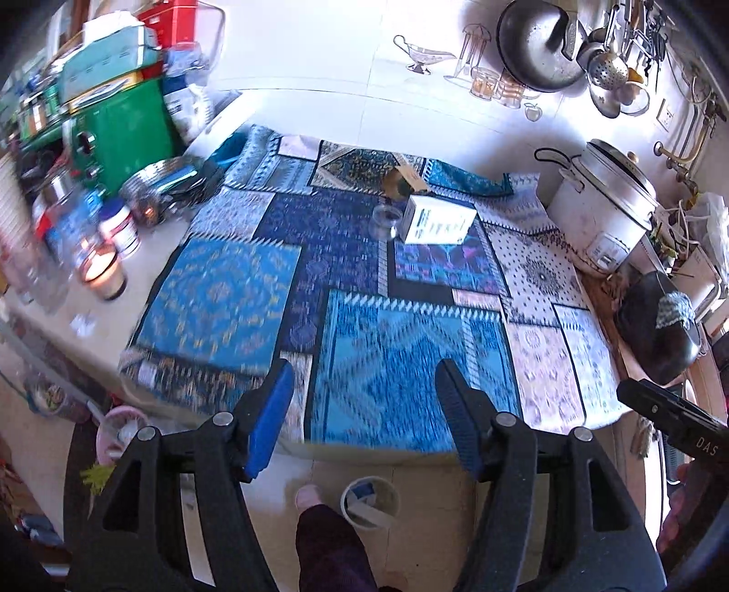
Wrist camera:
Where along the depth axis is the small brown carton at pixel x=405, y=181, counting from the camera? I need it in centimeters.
I'd estimate 47.7 cm.
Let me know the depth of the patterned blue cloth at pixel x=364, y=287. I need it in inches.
About 14.8 in from the camera.
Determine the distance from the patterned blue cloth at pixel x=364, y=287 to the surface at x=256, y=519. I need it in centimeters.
~91.5 cm
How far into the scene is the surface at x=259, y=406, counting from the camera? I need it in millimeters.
Close to 81 mm.
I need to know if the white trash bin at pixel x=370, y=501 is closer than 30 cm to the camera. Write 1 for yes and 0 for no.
0
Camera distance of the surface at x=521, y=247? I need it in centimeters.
I'd estimate 51.8 cm.
